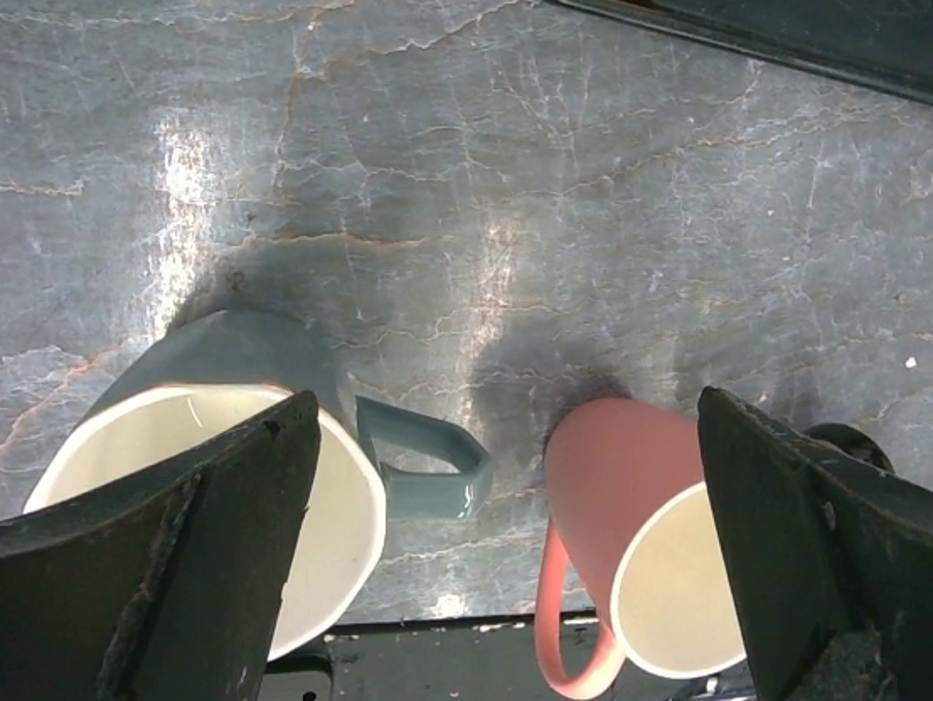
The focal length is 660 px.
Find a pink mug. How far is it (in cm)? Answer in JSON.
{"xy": [630, 508], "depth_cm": 22.6}
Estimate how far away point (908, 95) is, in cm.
29.9
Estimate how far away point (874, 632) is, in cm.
7.6
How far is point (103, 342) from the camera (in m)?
0.248
